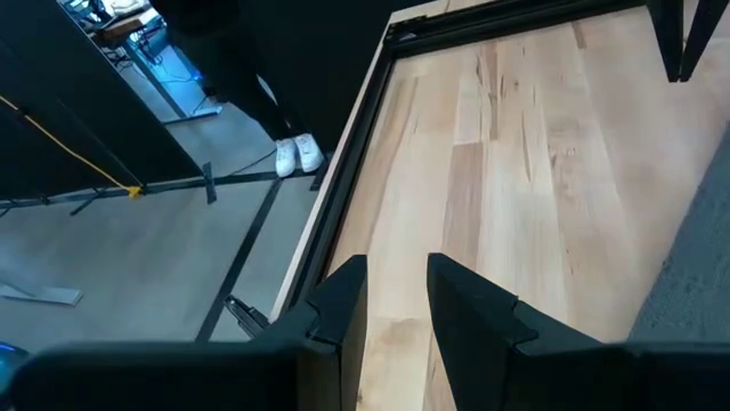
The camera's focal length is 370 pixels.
the towel at x=696, y=274 distance (gripper tips) ... 22 centimetres
